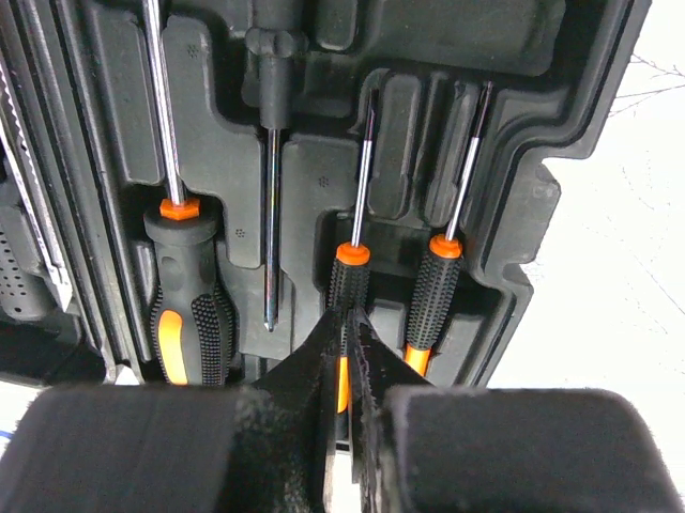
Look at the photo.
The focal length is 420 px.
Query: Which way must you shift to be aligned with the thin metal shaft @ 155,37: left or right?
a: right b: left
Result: b
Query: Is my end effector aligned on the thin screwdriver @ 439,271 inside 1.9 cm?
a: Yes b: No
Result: b
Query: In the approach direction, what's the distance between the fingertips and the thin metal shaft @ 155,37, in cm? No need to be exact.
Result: 4 cm
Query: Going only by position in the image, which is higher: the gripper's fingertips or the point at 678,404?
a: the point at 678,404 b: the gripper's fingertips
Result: b
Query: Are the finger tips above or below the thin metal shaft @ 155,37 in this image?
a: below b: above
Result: a
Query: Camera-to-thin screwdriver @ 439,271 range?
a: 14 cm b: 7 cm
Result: a
